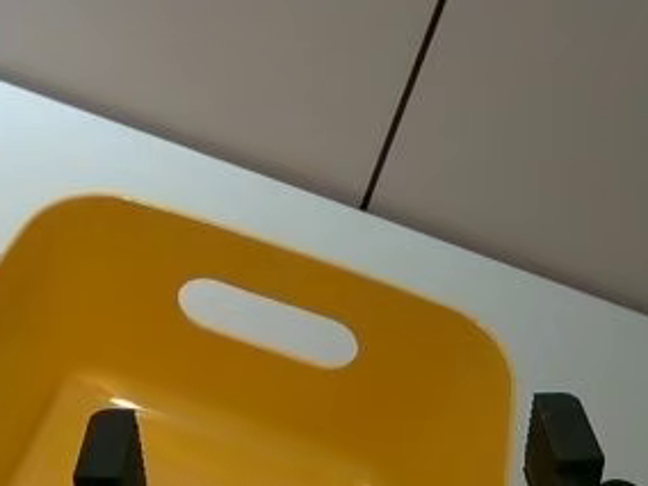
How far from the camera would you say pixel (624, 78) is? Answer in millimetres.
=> 505 mm.
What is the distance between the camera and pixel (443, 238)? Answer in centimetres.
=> 61.1 cm.
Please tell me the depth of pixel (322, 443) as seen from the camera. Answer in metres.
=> 0.413 m.
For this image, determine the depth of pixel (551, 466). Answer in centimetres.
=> 16.3 cm.
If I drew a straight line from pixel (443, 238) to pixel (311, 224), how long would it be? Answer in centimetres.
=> 9.3 cm.
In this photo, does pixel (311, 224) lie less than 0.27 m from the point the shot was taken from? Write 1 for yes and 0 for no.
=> 0
